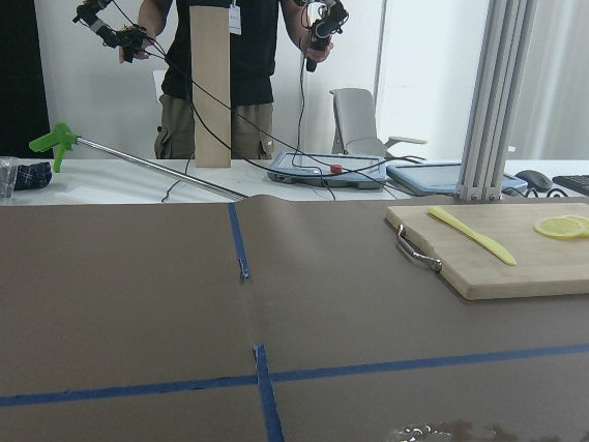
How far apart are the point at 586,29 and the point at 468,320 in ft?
8.310

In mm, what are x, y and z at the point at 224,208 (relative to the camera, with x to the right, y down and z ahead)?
(-101, -18, 693)

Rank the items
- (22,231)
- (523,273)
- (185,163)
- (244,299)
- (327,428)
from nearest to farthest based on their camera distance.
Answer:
(327,428) → (244,299) → (523,273) → (22,231) → (185,163)

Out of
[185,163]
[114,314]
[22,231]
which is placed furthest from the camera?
[185,163]

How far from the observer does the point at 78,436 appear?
0.975 feet

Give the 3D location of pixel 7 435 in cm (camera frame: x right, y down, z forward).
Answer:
(-17.6, 13.1, 29.5)

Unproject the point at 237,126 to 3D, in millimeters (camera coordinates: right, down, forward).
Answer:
(-192, -319, 1638)

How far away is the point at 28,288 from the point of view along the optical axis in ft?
1.519

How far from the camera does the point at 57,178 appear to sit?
114.2cm

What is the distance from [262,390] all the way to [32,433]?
0.479ft

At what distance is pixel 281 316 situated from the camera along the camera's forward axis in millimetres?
435

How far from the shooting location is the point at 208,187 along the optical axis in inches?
39.71

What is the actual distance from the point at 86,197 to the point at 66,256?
53.6cm

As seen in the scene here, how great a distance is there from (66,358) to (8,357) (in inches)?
1.68

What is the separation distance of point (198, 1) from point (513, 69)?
77.8cm

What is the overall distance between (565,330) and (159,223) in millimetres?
477

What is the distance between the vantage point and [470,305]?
18.21 inches

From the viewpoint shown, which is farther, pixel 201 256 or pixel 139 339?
pixel 201 256

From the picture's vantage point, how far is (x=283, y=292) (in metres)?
0.475

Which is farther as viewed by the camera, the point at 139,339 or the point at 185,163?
the point at 185,163

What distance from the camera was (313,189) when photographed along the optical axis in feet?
3.764

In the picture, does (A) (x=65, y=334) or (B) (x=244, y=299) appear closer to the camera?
(A) (x=65, y=334)

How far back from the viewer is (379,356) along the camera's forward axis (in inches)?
15.11
